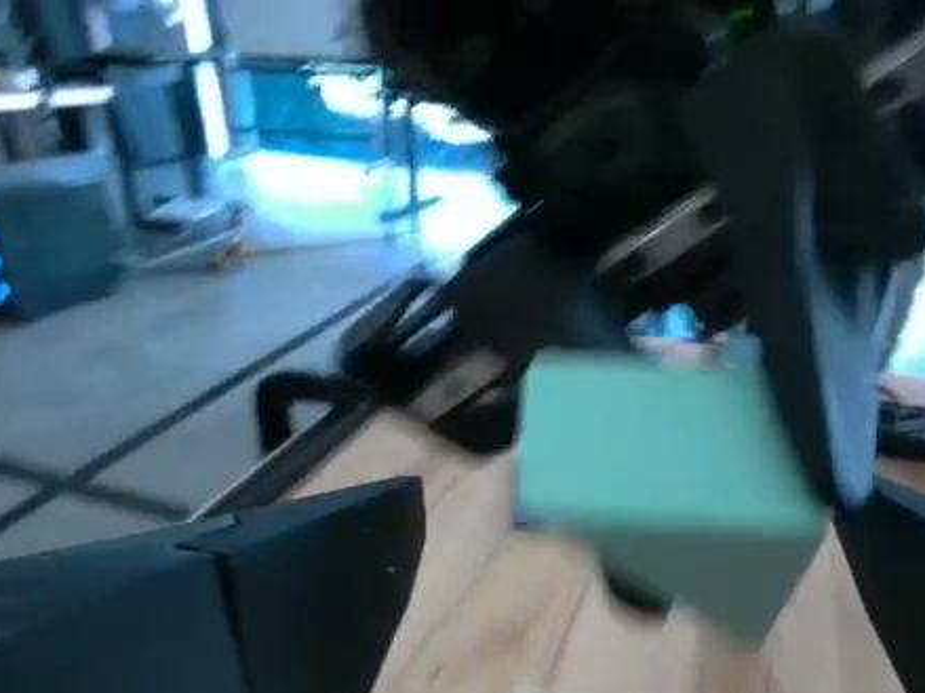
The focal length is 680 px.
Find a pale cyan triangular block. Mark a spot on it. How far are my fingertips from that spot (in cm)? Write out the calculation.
Where the fingertips would meet: at (629, 505), depth ≈ 11.0 cm
Pale cyan triangular block: at (660, 474), depth ≈ 10.2 cm
Forward = object depth - fingertip depth = 10.2 - 11.0 = -0.8 cm
Right of the fingertips ≈ 0.4 cm
Down from the fingertips ≈ -0.6 cm
Straight-line distance = √(forward² + right² + down²) = √((-0.8)² + 0.4² + (-0.6)²) = 1.1 cm
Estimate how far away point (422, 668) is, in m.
0.387
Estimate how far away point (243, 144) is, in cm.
451.1
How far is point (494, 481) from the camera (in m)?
0.555
